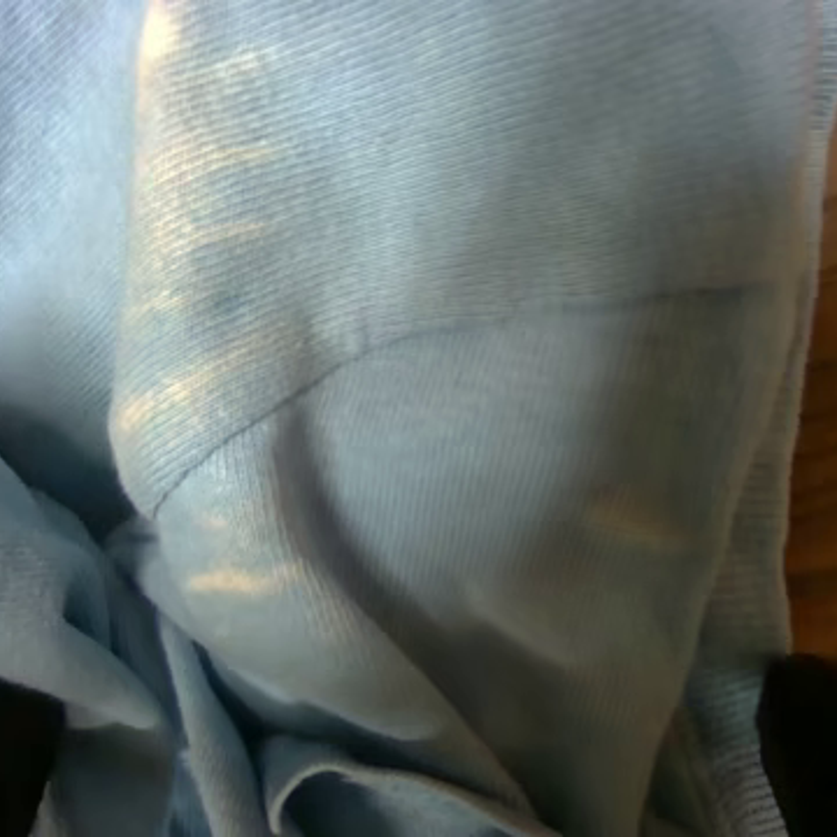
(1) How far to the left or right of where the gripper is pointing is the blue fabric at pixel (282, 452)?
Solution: 13 mm to the left
